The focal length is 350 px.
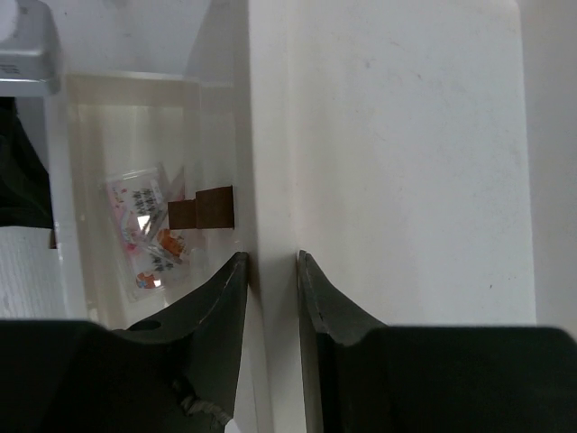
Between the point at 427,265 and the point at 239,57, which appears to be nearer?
the point at 239,57

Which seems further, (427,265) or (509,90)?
(509,90)

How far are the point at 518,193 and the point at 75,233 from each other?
1.137 feet

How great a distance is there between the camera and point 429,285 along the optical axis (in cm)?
17.8

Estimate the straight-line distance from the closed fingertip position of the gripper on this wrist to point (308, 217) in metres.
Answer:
0.02

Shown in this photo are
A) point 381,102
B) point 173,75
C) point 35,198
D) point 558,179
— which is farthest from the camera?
point 173,75

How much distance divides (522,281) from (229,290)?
0.19 m

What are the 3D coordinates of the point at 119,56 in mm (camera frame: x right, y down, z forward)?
(-163, -159, 336)

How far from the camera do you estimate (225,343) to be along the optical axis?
92 mm

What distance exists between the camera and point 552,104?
0.20 meters

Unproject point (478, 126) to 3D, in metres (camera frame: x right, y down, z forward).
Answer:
(0.104, -0.052, 0.193)

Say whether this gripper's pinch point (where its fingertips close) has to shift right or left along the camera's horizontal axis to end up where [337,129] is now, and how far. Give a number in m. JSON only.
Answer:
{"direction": "right", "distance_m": 0.028}

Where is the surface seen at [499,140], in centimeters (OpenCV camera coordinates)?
(11.9, -4.6, 19.9)

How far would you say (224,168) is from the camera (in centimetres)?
17.5

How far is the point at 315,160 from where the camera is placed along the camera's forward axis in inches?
6.10

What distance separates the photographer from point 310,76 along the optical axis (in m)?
0.15

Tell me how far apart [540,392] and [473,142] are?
0.622 ft

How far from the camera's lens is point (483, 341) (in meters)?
0.03

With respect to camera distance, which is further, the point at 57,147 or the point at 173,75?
the point at 173,75

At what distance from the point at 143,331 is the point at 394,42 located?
0.17 metres

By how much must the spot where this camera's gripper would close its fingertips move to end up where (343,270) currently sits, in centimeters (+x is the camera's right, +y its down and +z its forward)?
(3.1, 0.5, 0.9)

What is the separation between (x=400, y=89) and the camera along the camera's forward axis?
0.17 m

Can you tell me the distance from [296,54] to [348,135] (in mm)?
42

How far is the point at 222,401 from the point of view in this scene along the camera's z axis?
0.290 feet

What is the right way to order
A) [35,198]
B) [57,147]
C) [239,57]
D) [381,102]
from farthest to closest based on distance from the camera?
1. [57,147]
2. [35,198]
3. [381,102]
4. [239,57]

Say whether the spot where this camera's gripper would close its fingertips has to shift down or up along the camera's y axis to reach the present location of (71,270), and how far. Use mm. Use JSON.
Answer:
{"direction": "down", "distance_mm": 27}

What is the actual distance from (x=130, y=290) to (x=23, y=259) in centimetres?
9.1
